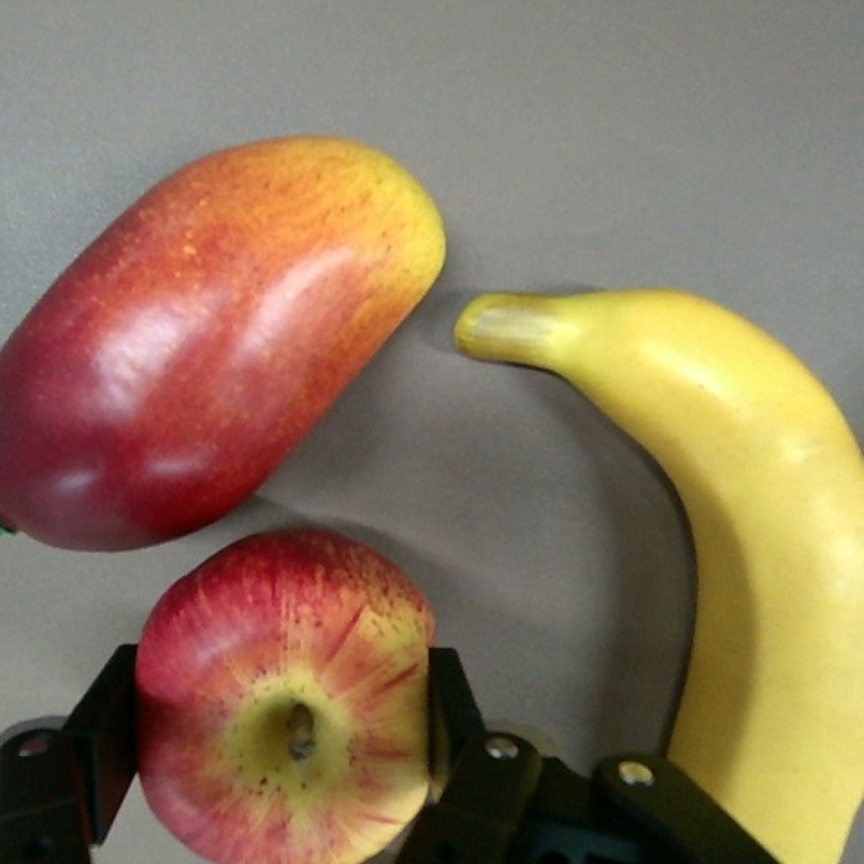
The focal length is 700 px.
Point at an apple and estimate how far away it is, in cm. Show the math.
Pixel: (285, 695)
Edge pixels: (139, 696), (427, 696)
Apparent size = 427 − 139 = 288 px
True size ≈ 5.8 cm
Depth = focal length × true size ÷ apparent size = 700 × 5.8 ÷ 288 = 14.1 cm
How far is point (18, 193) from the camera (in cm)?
19.2
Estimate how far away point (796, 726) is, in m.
0.161
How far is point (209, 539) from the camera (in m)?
0.200
